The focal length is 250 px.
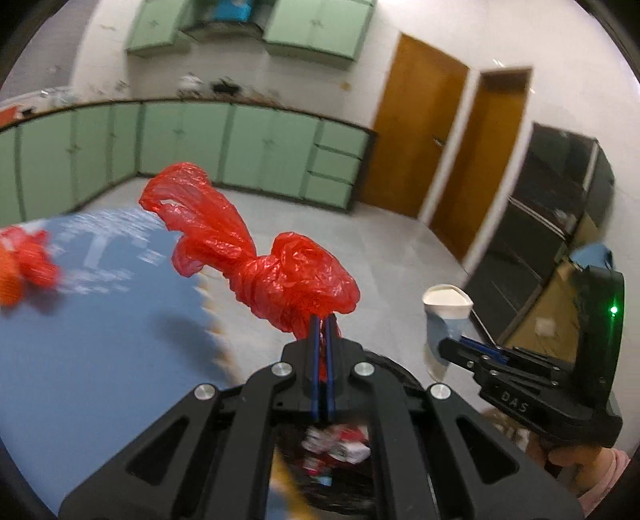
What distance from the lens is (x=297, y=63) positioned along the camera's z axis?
1.829 metres

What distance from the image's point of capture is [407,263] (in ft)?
5.559

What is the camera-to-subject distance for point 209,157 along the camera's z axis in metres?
1.809

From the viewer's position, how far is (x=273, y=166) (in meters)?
1.898

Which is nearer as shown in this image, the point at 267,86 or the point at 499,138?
the point at 499,138

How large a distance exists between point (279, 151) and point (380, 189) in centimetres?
126.8

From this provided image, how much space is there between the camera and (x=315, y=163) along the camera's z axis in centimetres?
190.3

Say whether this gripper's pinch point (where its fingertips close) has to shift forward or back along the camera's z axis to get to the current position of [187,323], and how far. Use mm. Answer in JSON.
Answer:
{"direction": "forward", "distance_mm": 76}

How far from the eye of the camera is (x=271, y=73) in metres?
1.867

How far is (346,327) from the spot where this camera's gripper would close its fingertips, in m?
0.909

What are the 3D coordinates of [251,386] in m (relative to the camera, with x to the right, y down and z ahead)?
(-0.023, 0.039, 0.070)

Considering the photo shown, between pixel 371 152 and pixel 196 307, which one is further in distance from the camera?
pixel 371 152

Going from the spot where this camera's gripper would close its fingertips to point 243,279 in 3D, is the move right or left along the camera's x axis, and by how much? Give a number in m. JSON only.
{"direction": "left", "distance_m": 0.044}

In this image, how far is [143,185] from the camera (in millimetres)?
1677

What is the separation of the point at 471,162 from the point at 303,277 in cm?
272.7

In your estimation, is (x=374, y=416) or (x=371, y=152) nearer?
(x=374, y=416)

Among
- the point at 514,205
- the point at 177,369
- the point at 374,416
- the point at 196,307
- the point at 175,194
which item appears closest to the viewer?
the point at 374,416

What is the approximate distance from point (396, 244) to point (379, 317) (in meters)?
0.963

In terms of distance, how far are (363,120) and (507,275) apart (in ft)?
6.544

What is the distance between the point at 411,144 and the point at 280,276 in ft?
9.045

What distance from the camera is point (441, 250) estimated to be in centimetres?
216.0

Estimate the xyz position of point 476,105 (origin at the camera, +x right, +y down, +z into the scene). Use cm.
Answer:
(168.1, -173.0, 188.1)

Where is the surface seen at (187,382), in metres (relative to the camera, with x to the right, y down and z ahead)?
(-0.107, 0.094, 0.157)

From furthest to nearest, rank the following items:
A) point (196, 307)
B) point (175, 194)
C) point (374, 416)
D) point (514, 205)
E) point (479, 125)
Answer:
point (479, 125), point (514, 205), point (196, 307), point (175, 194), point (374, 416)

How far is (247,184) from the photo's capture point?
197.0cm

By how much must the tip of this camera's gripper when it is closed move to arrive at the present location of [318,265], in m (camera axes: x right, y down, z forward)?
(-0.002, -0.034, 0.010)

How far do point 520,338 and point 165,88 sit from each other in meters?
3.672
